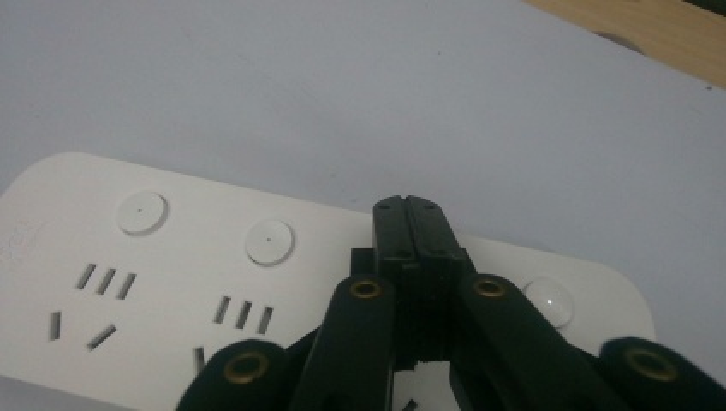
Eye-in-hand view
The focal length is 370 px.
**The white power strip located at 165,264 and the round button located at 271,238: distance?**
3.1 cm

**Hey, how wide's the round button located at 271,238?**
1.4 cm

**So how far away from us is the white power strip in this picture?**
10.8 cm

